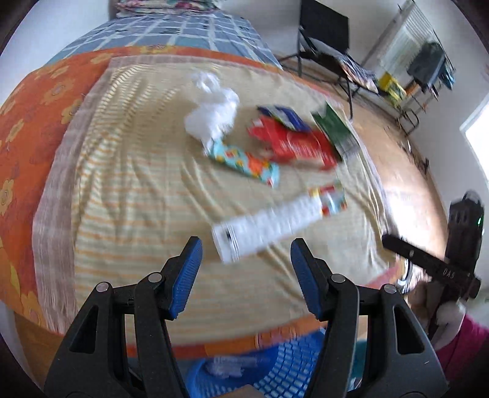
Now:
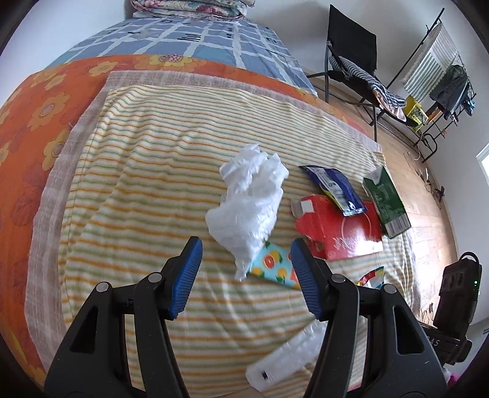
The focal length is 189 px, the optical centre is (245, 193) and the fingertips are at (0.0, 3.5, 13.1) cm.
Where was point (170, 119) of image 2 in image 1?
[160, 82]
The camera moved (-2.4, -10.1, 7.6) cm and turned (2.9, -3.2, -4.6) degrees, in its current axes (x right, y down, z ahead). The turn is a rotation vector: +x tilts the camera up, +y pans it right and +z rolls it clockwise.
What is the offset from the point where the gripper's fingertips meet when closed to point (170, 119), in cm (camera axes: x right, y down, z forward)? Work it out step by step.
In image 1: (160, 82)
Lens distortion: too large to triangulate
Estimated depth ≈ 21.5 cm
Right of the camera ≈ -9.6 cm
Down from the camera ≈ -9.5 cm
Offset = (right, down, depth) − fingertips = (-9.6, -9.5, 21.5) − (0.0, 3.5, 13.1) = (-9.6, -13.0, 8.4) cm
Between the fingers? no
